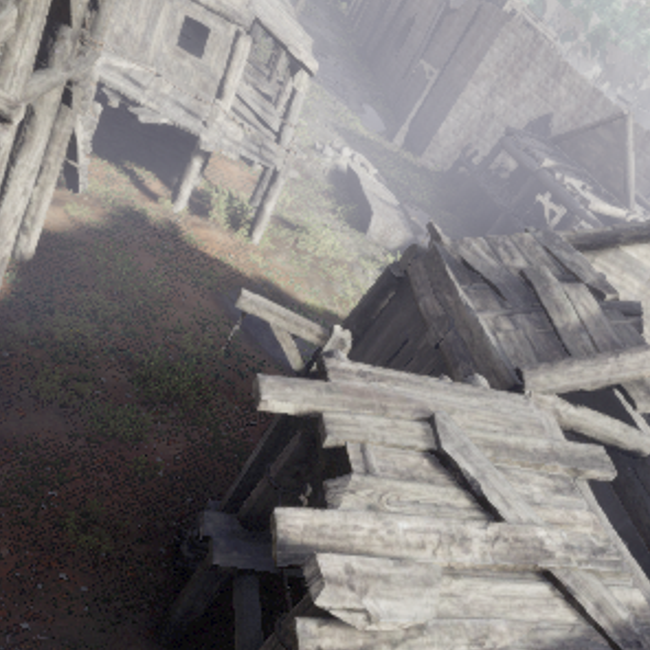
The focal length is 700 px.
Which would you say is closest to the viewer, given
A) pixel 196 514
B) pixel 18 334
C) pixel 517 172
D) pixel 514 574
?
pixel 514 574

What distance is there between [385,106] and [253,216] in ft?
95.0

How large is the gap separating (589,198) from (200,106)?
16.5 m

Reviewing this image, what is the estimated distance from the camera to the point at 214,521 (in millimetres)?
8774

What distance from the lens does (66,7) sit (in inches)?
453

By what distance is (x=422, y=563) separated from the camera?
527 cm

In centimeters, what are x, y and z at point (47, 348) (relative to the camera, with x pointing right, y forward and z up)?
(-499, 1420, -56)

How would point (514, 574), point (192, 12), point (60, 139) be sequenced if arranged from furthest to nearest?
1. point (192, 12)
2. point (60, 139)
3. point (514, 574)

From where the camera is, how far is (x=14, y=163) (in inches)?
503

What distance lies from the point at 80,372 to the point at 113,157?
35.4 feet

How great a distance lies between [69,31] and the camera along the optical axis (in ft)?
39.4

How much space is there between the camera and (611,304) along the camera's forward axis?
10.6 m

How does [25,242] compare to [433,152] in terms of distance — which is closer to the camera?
[25,242]

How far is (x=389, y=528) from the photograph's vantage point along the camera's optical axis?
5543mm

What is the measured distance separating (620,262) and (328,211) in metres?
16.5

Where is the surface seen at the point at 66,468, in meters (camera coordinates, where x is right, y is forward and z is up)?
(-4.04, 11.96, -2.40)

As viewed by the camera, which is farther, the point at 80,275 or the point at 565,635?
the point at 80,275

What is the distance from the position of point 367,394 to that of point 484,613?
2.86 metres

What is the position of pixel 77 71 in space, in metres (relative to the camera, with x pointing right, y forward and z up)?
(-3.90, 13.29, 4.04)

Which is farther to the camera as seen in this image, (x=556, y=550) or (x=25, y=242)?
(x=25, y=242)

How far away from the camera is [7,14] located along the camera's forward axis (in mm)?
9148

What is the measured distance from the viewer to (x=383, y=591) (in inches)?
185

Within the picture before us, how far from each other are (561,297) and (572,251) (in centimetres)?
185
